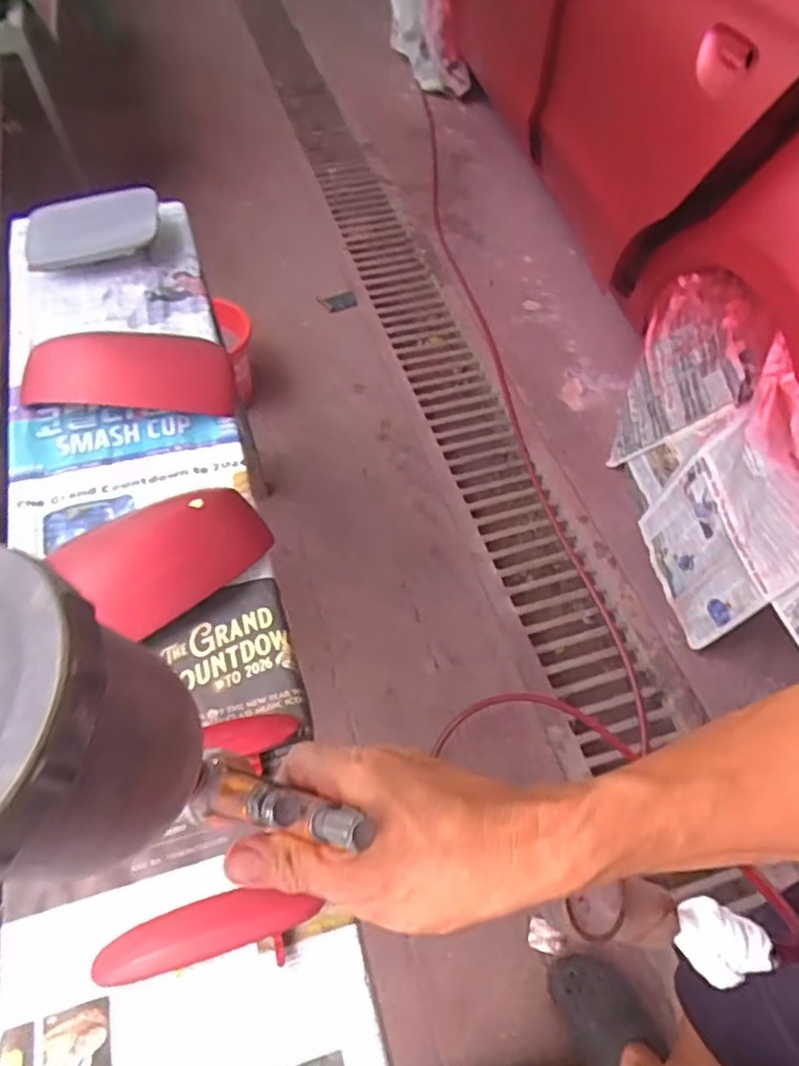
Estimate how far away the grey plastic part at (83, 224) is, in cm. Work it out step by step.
Edge pixels: (24, 243), (159, 219)
True size ≈ 19.4 cm
Apparent size = √((159 - 24)² + (243 - 219)²) = 137 px
Focal length ≈ 660 px
Depth = focal length · true size / apparent size = 660 · 19.4 / 137 = 93.5 cm
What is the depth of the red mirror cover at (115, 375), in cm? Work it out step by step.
Edge pixels: (24, 368), (235, 379)
True size ≈ 24.8 cm
Apparent size = √((235 - 24)² + (379 - 368)²) = 211 px
Depth = focal length · true size / apparent size = 660 · 24.8 / 211 = 77.6 cm
